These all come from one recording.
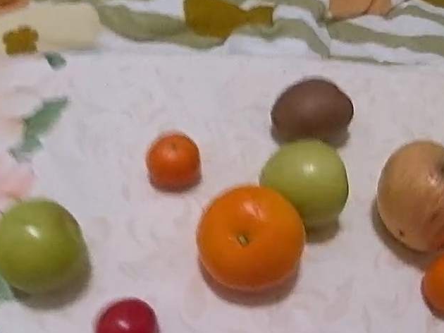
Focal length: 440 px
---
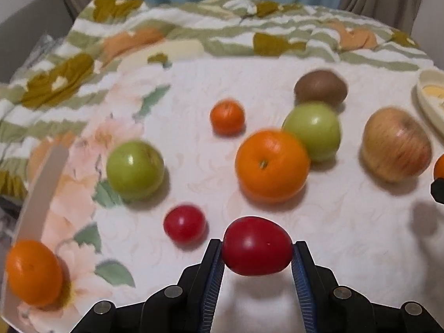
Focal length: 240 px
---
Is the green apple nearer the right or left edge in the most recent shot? right
